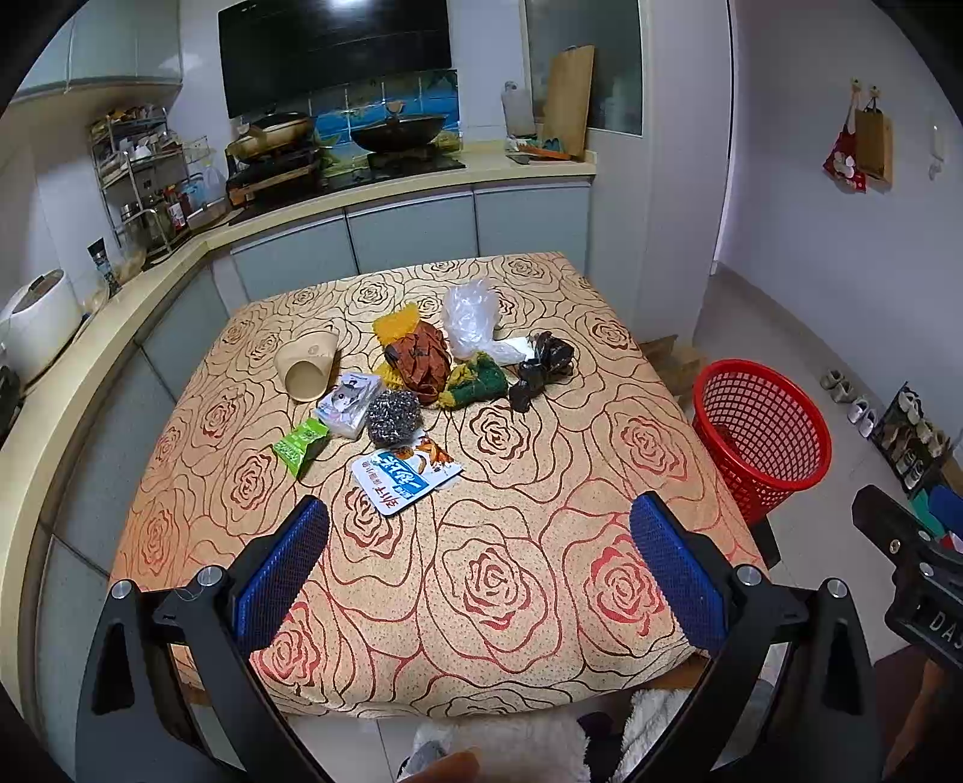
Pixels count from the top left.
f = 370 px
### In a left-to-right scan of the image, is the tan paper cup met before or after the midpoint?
before

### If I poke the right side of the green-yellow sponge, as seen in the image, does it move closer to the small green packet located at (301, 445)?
yes

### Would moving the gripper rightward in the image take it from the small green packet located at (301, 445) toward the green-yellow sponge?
yes

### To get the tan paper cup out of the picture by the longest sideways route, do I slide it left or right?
right

